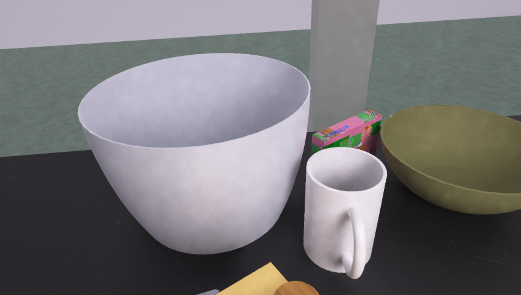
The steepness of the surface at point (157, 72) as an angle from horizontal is 89 deg.
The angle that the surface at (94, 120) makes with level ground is 87 deg.
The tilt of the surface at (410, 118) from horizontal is 72 deg.
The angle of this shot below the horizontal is 33 deg.
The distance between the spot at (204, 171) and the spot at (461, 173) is 36 cm.
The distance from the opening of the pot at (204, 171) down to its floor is 15 cm.
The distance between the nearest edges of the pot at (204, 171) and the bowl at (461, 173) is 10 cm.
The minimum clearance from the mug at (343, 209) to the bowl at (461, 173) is 5 cm.
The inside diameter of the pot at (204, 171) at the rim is 23 cm.
